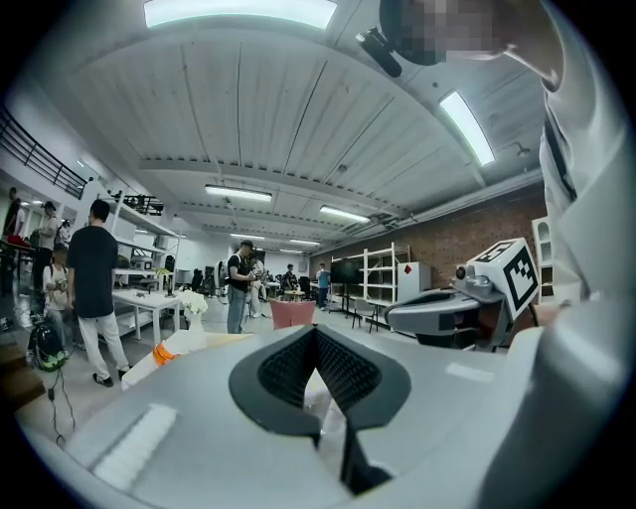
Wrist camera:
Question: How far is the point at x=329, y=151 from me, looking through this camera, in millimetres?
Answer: 1976 mm.

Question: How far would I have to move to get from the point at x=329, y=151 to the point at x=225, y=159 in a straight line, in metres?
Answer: 1.70 m.

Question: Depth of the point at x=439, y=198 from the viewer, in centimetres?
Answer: 276 cm.

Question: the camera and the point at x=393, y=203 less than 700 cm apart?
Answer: Yes.

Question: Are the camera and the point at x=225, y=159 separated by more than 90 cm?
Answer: Yes.

